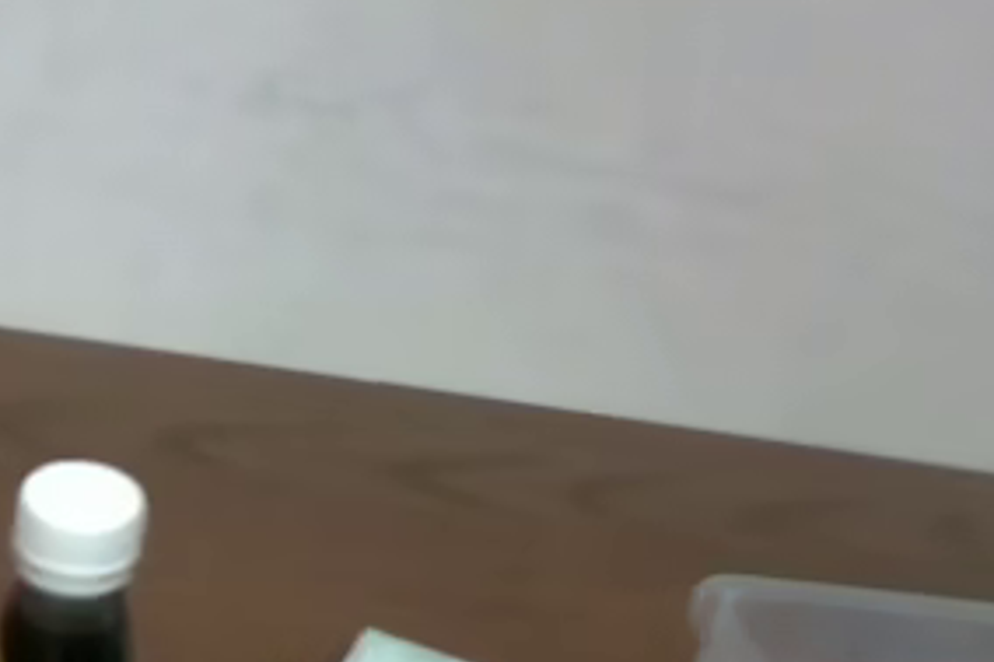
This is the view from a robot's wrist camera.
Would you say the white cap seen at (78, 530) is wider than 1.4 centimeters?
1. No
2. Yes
2
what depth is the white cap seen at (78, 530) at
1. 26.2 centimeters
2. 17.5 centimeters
1
